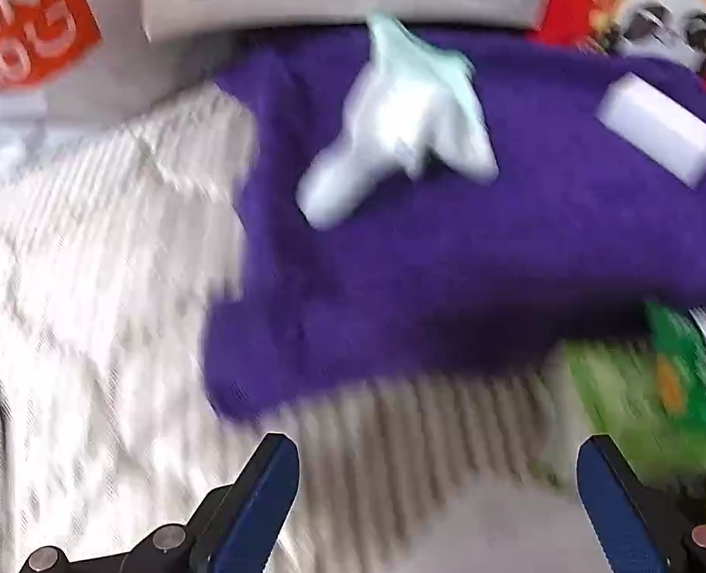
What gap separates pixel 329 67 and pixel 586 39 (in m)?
0.20

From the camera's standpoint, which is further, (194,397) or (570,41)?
(570,41)

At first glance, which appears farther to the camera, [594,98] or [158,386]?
[594,98]

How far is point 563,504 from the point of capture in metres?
0.16

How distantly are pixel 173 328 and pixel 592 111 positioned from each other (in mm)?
306

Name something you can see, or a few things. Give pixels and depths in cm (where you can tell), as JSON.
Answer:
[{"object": "Miniso bag", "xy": [8, 8]}, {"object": "striped bed cover", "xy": [61, 285], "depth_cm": 21.2}]

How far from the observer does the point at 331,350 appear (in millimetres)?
161

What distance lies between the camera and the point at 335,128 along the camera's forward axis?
0.860 feet

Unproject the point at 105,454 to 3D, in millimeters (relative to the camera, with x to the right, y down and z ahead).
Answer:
(-105, 66, 168)

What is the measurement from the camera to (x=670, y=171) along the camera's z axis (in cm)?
26.8

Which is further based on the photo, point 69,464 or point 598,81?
point 598,81

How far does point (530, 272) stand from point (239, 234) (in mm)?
144

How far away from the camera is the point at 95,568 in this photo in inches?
2.72

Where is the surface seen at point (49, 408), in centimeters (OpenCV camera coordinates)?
(-14.0, 5.1, 17.7)

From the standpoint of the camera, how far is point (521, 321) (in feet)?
0.55

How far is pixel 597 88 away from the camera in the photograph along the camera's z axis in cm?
30.1

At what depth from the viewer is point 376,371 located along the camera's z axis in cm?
18.1
